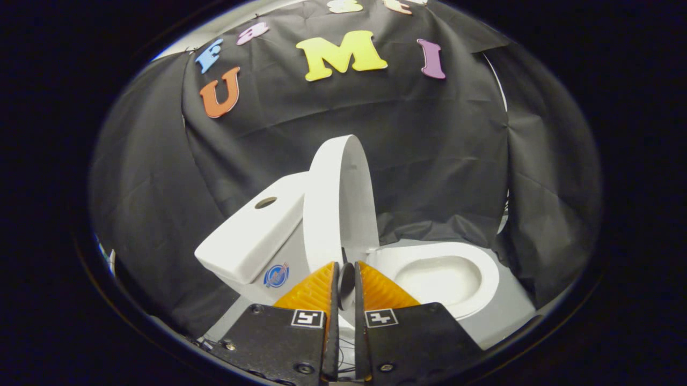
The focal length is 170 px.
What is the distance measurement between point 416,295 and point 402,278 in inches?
3.63

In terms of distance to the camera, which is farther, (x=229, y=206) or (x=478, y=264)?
(x=229, y=206)

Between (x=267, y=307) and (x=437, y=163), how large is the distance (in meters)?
1.084

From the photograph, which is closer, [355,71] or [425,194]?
[355,71]

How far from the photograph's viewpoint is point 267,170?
0.938 m

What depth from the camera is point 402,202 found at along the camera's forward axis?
3.578 ft

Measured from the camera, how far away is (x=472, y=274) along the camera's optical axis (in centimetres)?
38.4

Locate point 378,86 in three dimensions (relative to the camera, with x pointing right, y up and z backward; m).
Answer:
(0.150, 0.637, -0.695)

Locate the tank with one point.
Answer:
(252, 238)

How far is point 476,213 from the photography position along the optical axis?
951mm

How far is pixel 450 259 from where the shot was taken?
44.5 centimetres

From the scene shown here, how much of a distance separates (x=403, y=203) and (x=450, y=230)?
0.442 meters

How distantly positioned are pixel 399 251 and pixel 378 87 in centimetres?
85.3

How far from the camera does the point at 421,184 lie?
1.016m

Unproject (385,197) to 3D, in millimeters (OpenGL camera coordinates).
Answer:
(236, -14, -1084)

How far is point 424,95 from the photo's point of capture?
70.6cm

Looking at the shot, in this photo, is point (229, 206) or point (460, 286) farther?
point (229, 206)

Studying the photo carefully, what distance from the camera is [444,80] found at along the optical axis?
2.012 ft
